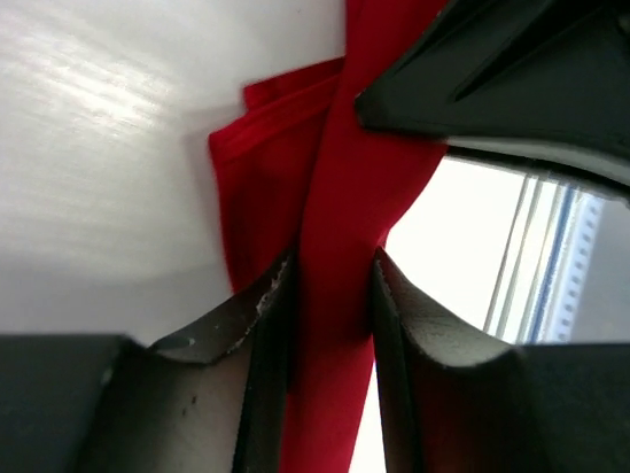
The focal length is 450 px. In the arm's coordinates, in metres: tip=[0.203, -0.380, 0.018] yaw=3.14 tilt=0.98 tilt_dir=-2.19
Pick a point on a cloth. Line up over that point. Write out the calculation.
Cloth: pixel (325, 185)
Spot straight below the gripper: (328, 255)
Offset right in the image: about -0.004 m
Offset up in the image: about 0.024 m
Image right, in the arm's axes = (cos(yaw), sin(yaw)) = (cos(3.14), sin(3.14)) = (-1.000, 0.002)
Image up, in the arm's axes = (-sin(yaw), cos(yaw)) = (-0.002, -1.000)
Move = offset right * image right + offset up * image up = -0.004 * (-1.000, 0.002) + 0.024 * (-0.002, -1.000) = (0.004, -0.024) m
New position = tip + move = (0.203, -0.380) + (0.004, -0.024) = (0.207, -0.404) m
Distance to move = sqrt(0.004^2 + (-0.024)^2) = 0.024 m
Lined up to begin with (within 0.02 m)? 0.024 >= 0.02, so no
